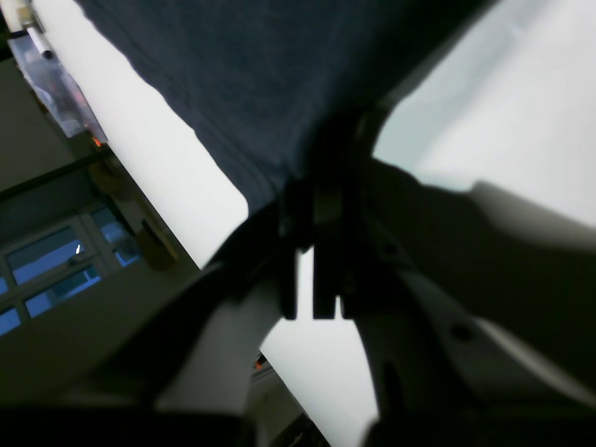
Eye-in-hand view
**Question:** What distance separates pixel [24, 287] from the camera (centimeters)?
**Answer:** 247 centimeters

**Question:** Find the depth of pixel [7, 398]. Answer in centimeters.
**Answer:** 174 centimeters

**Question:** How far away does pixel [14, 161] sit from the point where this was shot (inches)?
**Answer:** 98 inches

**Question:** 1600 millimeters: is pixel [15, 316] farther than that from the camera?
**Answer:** Yes

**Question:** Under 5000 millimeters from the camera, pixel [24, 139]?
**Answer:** Yes

